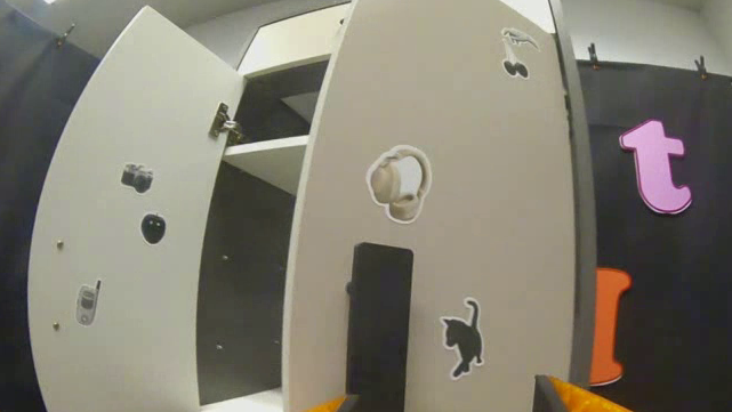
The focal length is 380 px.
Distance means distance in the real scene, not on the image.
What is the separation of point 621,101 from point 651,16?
3.884 ft

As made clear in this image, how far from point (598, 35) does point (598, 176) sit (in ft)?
3.53

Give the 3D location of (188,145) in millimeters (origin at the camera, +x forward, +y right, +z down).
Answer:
(484, -261, -102)

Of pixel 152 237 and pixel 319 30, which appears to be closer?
pixel 152 237

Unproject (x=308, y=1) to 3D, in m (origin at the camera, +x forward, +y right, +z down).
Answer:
(1.563, -0.340, -1.159)

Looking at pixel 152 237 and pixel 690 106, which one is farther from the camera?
pixel 690 106

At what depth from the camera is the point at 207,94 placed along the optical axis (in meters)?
0.51

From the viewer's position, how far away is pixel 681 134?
66.1cm

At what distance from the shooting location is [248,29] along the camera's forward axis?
1.62 meters

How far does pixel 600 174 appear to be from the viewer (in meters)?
0.72

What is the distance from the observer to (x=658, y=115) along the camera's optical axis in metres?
0.70

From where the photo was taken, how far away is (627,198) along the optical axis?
2.212 ft

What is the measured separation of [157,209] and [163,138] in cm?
10.6

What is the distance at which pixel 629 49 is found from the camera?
1.17 m

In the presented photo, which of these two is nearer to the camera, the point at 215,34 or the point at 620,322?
the point at 620,322

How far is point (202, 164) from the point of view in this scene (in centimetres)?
51.4

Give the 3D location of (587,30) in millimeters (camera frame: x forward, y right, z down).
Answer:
(1261, 944, -952)

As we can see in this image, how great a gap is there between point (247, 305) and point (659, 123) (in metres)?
1.07

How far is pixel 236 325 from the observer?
58.8cm

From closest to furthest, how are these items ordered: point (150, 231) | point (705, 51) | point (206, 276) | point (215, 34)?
1. point (150, 231)
2. point (206, 276)
3. point (705, 51)
4. point (215, 34)

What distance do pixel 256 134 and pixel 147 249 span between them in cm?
30.4

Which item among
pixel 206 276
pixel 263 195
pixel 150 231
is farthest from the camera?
pixel 263 195

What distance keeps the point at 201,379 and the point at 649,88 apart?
127.8 cm
